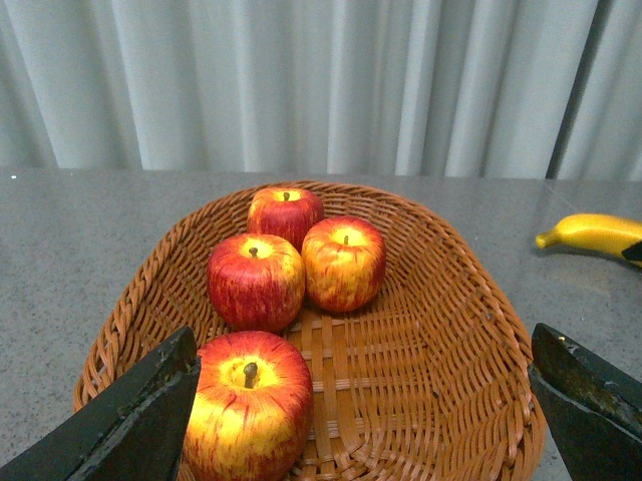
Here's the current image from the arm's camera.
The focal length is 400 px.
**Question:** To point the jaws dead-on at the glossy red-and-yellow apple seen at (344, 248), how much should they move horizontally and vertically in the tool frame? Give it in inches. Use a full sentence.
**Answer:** It's 0.4 inches right and 3.0 inches down in the gripper's frame.

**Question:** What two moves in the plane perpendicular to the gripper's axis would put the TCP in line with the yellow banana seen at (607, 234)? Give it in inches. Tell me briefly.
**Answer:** You'd move 11.4 inches right and 5.0 inches down.

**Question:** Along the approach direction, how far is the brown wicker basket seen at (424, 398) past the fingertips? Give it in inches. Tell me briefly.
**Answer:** Something like 3.6 inches.

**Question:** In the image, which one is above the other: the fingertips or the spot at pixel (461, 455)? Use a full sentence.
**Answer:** In the image, the fingertips are above the spot at pixel (461, 455).

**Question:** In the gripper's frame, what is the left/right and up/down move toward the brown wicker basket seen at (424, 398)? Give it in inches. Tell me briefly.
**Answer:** Translate 2.2 inches right and 5.4 inches down.

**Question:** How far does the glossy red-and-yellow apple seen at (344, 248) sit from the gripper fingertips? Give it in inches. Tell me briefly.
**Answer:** The glossy red-and-yellow apple seen at (344, 248) is 7.5 inches away.

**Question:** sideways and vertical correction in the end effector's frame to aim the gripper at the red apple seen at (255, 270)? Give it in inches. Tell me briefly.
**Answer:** Move the gripper 2.0 inches left and 3.0 inches down.

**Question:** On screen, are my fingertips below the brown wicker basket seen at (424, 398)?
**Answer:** No.

